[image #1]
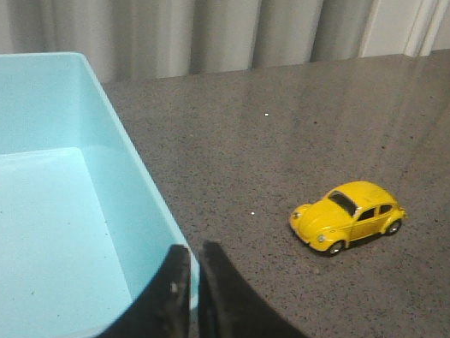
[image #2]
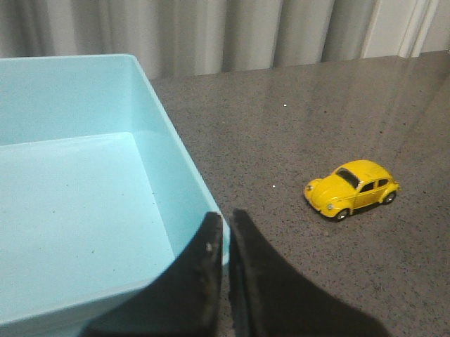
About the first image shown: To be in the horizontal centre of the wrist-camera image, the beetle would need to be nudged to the left.
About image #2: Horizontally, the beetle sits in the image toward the right.
